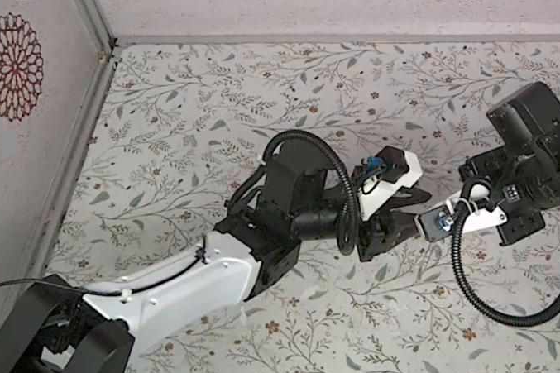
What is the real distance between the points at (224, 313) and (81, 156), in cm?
40.8
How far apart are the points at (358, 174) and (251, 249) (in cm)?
17.6
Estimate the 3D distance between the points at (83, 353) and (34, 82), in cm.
73.3
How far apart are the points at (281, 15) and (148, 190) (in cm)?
43.3
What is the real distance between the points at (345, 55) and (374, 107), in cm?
14.1
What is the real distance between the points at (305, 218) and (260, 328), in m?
0.276
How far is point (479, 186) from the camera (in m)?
0.652
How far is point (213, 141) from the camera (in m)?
1.086
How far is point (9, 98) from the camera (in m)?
0.964
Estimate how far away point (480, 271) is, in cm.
93.3
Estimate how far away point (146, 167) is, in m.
1.046
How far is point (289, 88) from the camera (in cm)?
116.3
